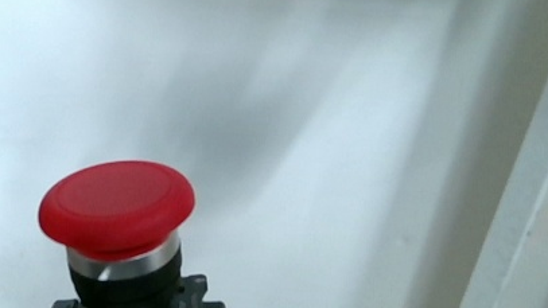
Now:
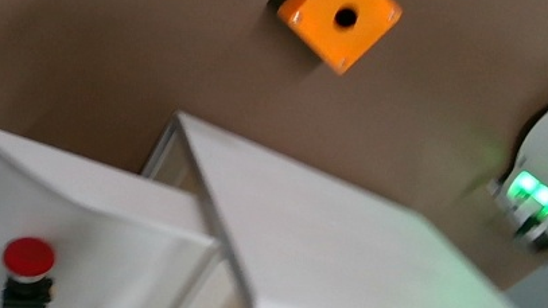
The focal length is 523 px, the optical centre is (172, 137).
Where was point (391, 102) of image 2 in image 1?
out of view
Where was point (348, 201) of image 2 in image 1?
out of view
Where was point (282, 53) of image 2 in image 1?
out of view
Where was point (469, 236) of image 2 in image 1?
out of view
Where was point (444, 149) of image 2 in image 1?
out of view
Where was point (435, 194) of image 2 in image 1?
out of view
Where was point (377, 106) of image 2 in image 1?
out of view
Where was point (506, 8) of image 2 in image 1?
out of view
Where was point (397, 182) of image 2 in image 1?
out of view
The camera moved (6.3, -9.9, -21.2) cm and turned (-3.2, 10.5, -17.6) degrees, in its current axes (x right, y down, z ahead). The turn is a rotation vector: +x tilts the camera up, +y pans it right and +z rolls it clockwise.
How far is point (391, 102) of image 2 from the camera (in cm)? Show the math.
Same point in image 1: out of view, so can't triangulate
Depth ≈ 57.5 cm
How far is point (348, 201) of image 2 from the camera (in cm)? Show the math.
Same point in image 1: out of view, so can't triangulate
Depth ≈ 55.7 cm
